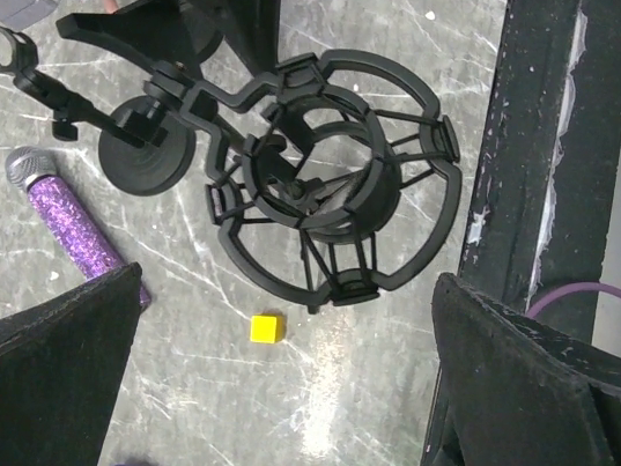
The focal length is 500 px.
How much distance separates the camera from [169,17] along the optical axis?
36.3 cm

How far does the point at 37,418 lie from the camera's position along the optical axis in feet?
0.305

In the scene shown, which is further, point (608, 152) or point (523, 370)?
point (608, 152)

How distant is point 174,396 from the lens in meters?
0.520

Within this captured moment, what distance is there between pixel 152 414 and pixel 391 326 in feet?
0.873

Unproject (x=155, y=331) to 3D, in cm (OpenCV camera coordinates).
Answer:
(-16.6, 10.5, 53.4)

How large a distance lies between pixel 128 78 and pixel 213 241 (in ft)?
0.745

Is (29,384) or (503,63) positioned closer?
(29,384)

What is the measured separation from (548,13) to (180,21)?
13.92 inches

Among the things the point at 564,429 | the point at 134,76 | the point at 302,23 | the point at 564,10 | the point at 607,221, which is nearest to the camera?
the point at 564,429

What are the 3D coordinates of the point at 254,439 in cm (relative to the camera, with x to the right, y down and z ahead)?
(-5.5, 20.4, 49.6)

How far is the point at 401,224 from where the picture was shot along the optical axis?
49.1 centimetres

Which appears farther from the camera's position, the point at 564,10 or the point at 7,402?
the point at 564,10

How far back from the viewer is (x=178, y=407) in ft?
1.697

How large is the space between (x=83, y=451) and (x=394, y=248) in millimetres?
402

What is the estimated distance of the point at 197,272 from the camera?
0.532 m

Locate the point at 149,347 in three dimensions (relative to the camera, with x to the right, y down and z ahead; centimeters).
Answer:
(-17.1, 12.2, 53.2)

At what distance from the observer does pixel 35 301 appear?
57.1 centimetres

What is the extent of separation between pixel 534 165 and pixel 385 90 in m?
0.163

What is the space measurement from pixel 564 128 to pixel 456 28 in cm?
14.8

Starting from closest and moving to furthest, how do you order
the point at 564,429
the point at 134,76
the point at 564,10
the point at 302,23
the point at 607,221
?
the point at 564,429 → the point at 607,221 → the point at 564,10 → the point at 302,23 → the point at 134,76

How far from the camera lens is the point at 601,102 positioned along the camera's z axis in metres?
0.460

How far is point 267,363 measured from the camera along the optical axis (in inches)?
19.79
